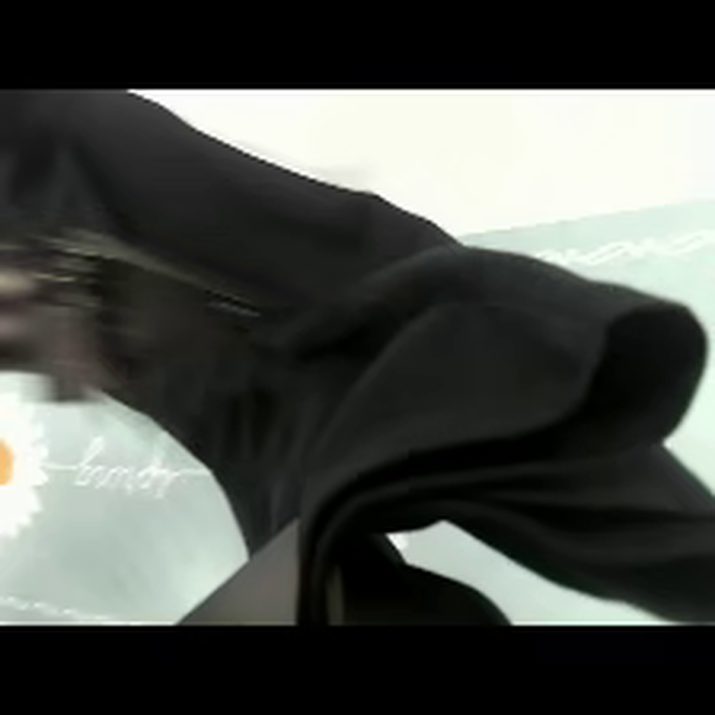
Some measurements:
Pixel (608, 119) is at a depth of 363 millimeters.
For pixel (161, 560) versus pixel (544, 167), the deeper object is pixel (161, 560).
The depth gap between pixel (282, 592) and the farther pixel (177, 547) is 357 millimeters.
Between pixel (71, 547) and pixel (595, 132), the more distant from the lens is pixel (71, 547).
